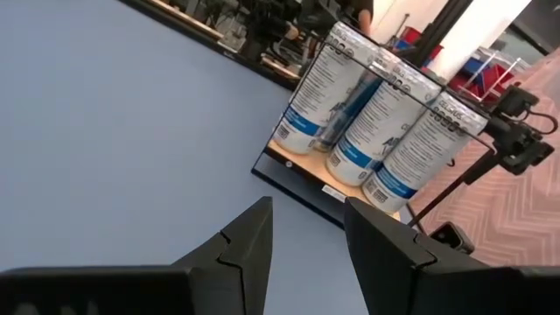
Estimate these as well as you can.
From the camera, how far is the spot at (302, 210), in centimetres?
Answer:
35.8 centimetres
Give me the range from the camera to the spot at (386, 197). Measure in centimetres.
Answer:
35.3 centimetres
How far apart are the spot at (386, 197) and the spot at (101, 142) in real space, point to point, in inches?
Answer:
12.5 inches
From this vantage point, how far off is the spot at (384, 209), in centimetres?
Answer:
36.1 centimetres
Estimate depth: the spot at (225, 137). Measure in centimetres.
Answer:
38.6 centimetres
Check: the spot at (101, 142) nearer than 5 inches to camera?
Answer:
no
